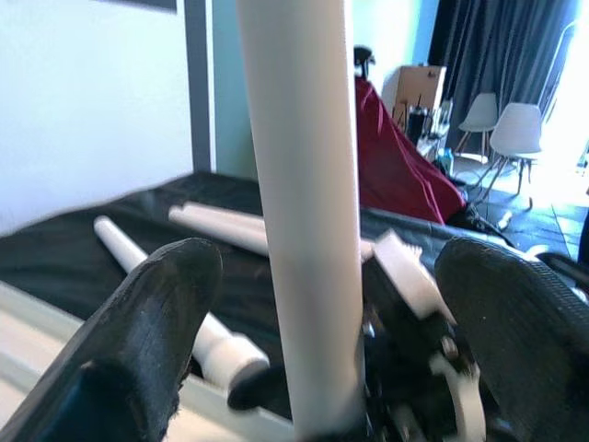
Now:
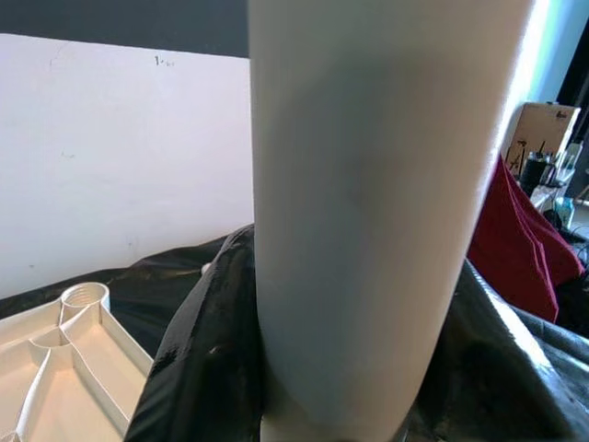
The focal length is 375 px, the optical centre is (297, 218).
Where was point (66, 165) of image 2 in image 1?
out of view
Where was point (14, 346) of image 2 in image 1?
out of view
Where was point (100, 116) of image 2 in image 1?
out of view
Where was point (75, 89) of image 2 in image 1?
out of view
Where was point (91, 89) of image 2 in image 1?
out of view
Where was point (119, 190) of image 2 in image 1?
out of view
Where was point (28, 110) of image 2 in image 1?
out of view
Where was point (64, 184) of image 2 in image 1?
out of view
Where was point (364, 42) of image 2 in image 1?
out of view
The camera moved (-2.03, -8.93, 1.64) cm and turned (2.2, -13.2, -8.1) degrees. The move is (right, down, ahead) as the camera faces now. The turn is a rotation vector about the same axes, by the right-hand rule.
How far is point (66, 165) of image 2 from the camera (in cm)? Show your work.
Same point in image 1: out of view, so can't triangulate
Depth ~ 58.7 cm
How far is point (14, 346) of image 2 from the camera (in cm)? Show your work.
Same point in image 1: out of view, so can't triangulate
Depth ~ 43.3 cm
